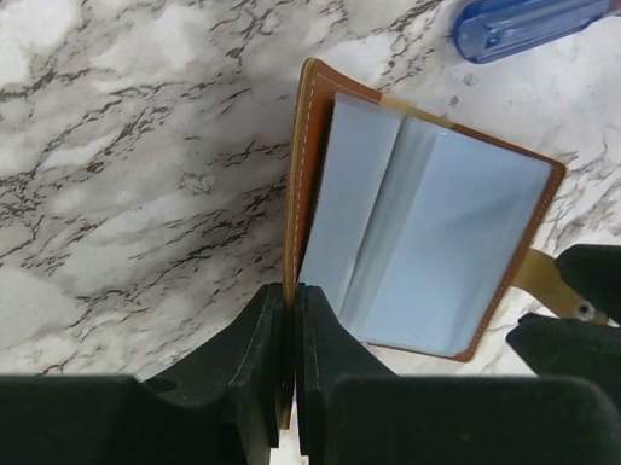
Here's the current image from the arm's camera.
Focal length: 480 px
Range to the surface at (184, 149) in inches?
5.9
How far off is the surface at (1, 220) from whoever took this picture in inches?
5.2
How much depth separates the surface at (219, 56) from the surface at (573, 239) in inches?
5.7
